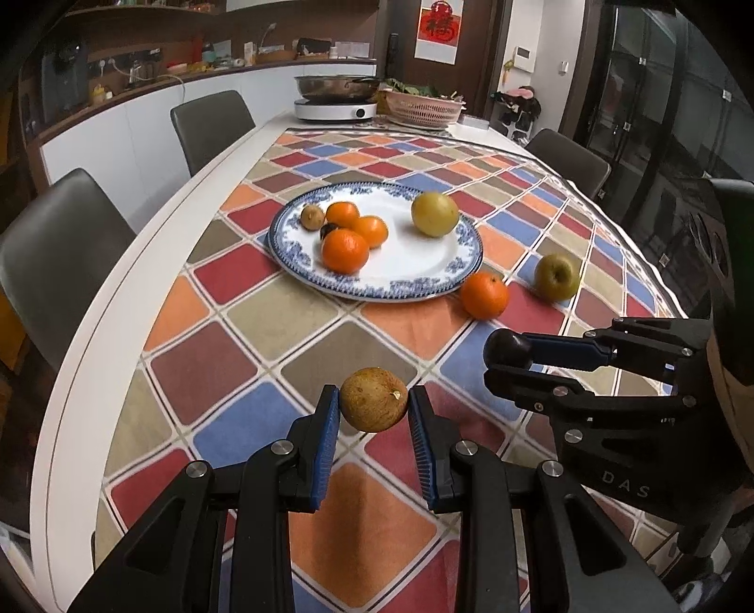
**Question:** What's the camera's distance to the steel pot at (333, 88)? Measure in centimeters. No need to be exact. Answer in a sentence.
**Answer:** The camera sees the steel pot at (333, 88) at a depth of 59 cm.

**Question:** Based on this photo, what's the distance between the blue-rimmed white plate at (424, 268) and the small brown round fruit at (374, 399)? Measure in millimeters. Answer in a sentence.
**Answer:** The 3D distance between the blue-rimmed white plate at (424, 268) and the small brown round fruit at (374, 399) comes to 181 mm.

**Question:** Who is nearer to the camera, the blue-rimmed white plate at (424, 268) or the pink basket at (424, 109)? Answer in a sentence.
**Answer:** Of the two, the blue-rimmed white plate at (424, 268) and the pink basket at (424, 109), the one nearest the camera is the blue-rimmed white plate.

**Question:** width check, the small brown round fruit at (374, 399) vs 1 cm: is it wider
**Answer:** yes

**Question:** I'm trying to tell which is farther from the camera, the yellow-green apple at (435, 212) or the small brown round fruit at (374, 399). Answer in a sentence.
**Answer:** Of the two, the yellow-green apple at (435, 212) and the small brown round fruit at (374, 399), the farther is the yellow-green apple.

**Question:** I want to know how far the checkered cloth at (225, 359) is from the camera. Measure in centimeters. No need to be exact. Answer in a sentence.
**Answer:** From where the picture was taken, the checkered cloth at (225, 359) is about 19 cm away.

